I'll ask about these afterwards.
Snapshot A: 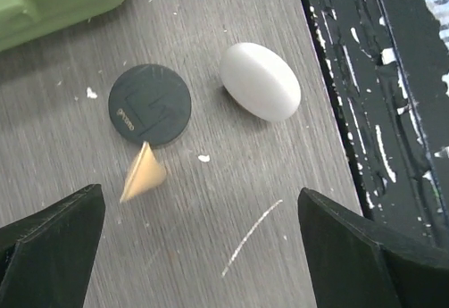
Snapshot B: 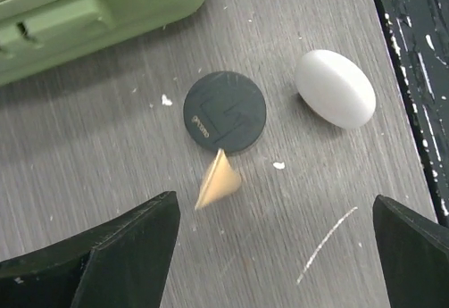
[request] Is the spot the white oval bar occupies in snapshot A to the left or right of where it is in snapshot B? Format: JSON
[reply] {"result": "left"}
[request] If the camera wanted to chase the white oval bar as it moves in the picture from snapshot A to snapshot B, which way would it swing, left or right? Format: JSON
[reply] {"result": "right"}
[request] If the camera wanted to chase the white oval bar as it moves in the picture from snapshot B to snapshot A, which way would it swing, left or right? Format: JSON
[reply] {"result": "left"}
